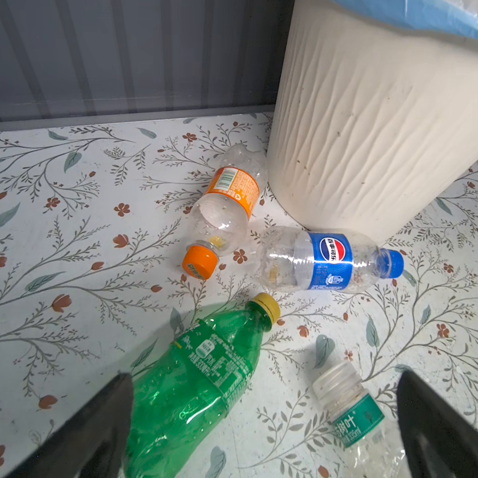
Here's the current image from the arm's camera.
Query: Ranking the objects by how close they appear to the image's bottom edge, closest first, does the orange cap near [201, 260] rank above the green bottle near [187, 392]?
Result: no
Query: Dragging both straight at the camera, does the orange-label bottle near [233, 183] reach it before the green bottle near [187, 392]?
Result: no
